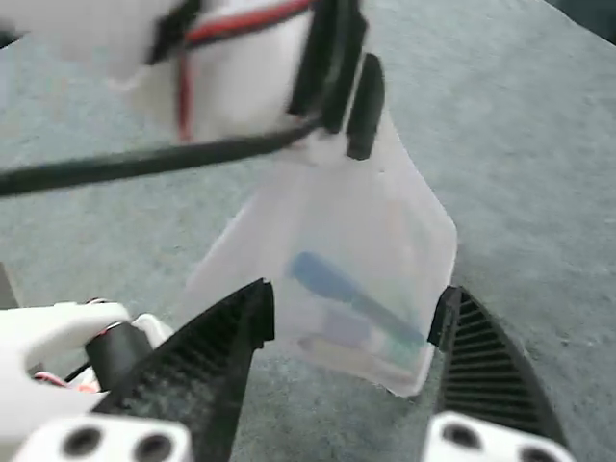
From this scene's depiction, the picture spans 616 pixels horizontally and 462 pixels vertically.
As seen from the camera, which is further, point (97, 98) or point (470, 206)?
point (97, 98)

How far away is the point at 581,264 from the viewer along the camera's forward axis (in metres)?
0.335

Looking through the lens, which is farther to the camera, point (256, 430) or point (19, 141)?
point (19, 141)

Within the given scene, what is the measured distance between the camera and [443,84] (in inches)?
16.73

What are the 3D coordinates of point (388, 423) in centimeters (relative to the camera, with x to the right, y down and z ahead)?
(5.9, 13.6, 30.3)

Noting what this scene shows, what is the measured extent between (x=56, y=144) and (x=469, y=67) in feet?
1.386

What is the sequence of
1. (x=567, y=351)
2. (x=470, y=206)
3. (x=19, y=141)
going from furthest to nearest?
(x=19, y=141), (x=470, y=206), (x=567, y=351)

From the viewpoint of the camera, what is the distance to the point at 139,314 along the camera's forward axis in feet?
1.179

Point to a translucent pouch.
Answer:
[356, 242]

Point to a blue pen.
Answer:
[338, 288]

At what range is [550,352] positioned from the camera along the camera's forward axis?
0.310m

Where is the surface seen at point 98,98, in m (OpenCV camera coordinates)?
(-0.219, -0.137, 0.473)

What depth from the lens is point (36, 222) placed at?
0.413 metres

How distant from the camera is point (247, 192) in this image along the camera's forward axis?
1.303ft

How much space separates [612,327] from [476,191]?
13.9 cm

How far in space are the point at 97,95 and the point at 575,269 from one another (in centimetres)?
48.4

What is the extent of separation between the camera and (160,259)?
14.93 inches

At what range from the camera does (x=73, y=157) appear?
442 millimetres

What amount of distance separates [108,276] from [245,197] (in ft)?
0.447
